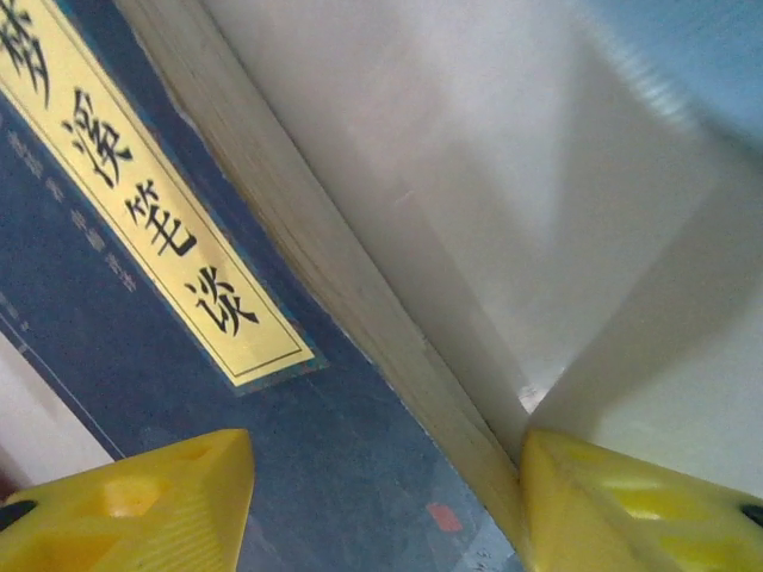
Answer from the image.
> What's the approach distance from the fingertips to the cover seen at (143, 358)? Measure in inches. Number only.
1.1
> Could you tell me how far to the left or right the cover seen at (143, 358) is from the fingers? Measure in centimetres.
left by 6.1
